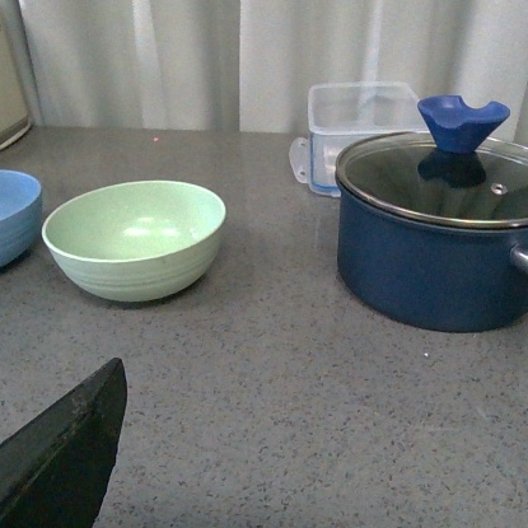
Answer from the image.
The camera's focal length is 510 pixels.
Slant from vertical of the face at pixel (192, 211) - 17°
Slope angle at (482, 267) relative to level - 86°
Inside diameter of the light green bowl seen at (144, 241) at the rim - 0.123 meters
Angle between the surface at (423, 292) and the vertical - 5°
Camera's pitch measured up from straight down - 59°
